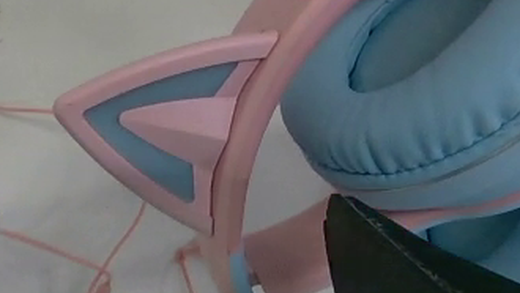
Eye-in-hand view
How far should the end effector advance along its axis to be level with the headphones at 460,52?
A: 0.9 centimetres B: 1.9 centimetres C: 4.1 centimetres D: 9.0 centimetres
B
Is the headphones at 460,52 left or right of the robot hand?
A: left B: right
B
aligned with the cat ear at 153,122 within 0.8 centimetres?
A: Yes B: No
B
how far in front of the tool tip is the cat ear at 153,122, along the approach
0.9 centimetres
